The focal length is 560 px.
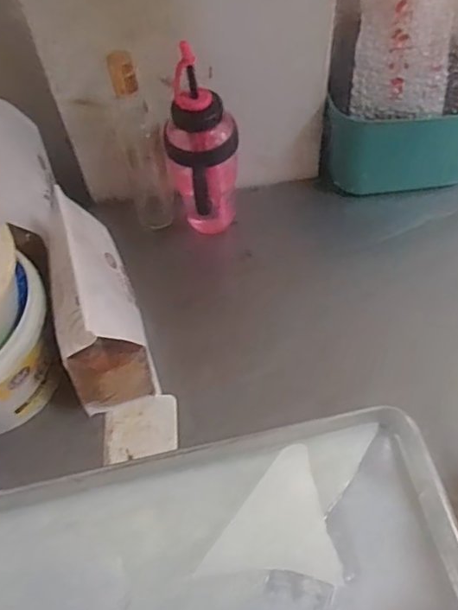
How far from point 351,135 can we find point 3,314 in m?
0.541

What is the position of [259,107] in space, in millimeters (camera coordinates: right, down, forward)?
(43, -273, 807)

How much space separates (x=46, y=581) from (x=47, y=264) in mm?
380

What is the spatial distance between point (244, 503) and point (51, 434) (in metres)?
0.267

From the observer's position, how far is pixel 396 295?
2.657 feet

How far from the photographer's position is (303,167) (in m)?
0.907

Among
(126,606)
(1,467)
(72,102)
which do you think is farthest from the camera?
(72,102)

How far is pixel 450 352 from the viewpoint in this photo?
73.9cm

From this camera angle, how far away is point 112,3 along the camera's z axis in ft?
2.285

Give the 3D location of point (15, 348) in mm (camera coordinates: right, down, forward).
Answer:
(-243, 51, 635)

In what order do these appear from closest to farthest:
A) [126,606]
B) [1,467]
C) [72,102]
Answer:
1. [126,606]
2. [1,467]
3. [72,102]

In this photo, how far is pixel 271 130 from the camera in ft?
2.728

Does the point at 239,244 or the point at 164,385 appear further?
the point at 239,244

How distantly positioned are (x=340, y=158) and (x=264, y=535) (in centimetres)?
55.7

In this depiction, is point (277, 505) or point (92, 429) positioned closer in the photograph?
point (277, 505)

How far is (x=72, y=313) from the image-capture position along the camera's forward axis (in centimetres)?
62.4

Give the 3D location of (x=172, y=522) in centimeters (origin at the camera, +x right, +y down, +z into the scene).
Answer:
(-6.6, 25.4, 63.5)

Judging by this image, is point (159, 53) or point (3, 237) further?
point (159, 53)

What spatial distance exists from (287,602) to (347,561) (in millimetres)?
81

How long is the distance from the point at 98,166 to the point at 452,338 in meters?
0.582

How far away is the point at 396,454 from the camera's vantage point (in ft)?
2.189

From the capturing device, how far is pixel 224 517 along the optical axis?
62.9 centimetres

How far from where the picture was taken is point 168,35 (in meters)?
0.723
